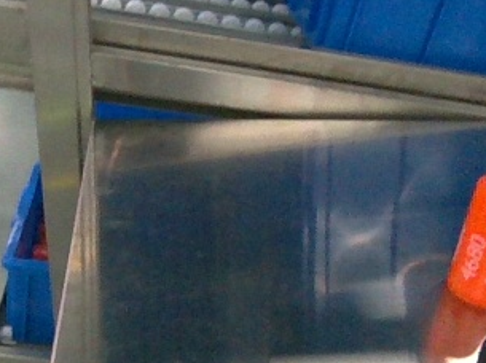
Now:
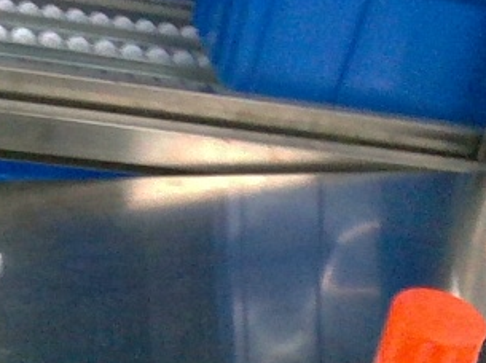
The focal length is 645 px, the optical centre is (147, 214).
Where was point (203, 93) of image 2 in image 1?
[302, 49]
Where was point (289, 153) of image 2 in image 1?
[377, 102]
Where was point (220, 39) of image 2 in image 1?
[316, 6]
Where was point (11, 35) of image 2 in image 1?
[125, 6]
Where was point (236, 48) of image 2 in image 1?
[332, 12]
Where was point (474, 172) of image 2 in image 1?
out of view
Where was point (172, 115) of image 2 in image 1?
[275, 69]
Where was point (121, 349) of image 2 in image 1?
[246, 234]
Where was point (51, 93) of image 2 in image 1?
[171, 47]
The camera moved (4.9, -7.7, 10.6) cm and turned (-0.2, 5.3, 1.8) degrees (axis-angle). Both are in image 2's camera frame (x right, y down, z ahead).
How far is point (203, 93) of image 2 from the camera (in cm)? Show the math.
Same point in image 1: (302, 49)
Lens distortion: small
With the camera's turn undone = (302, 49) rotated by (0.2, -5.3, -1.8) degrees = (235, 46)
Parallax in y = 46 − 93 = -47 px
Pixels from centre = 46 − 214 = -168 px
Depth = (focal length × move down − pixels from centre × move ahead) ÷ parallax = (645 × (-7.7) − (-168) × 10.6) ÷ (-47) = (-4966.5 − (-1780.8)) ÷ (-47) = -3185.7 ÷ (-47) = 67.8 cm
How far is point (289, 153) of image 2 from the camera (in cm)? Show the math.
Same point in image 1: (377, 102)
Lens distortion: small
With the camera's turn undone = (377, 102) rotated by (0.2, -5.3, -1.8) degrees = (308, 97)
Parallax in y = 97 − 153 = -56 px
Pixels from centre = 97 − 214 = -117 px
Depth = (focal length × move down − pixels from centre × move ahead) ÷ parallax = (645 × (-7.7) − (-117) × 10.6) ÷ (-56) = (-4966.5 − (-1240.2)) ÷ (-56) = -3726.3 ÷ (-56) = 66.5 cm
